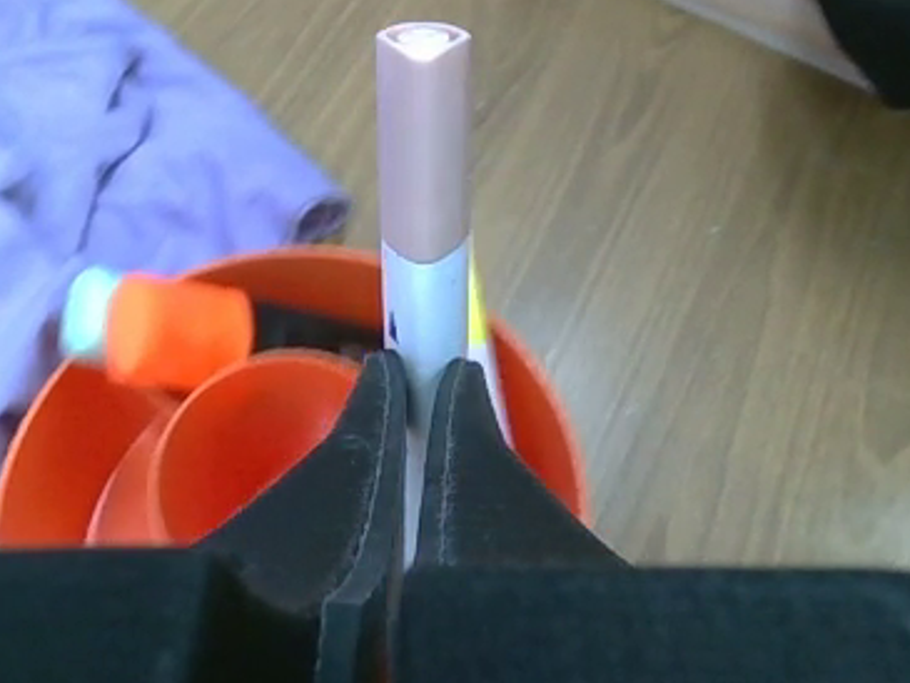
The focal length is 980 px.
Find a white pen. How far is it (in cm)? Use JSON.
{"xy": [425, 61], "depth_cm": 12.2}
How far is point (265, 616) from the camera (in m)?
0.041
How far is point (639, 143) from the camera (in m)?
0.425
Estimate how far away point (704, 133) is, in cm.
43.0
